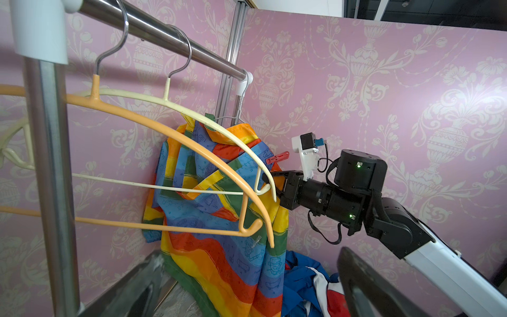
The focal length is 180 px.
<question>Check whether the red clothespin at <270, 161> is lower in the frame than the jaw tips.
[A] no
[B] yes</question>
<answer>A</answer>
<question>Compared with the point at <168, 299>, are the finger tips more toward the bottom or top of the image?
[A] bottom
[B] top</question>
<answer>B</answer>
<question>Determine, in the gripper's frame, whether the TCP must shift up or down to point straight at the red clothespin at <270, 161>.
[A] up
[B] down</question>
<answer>B</answer>
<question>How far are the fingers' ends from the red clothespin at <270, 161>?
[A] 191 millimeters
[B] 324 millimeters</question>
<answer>B</answer>
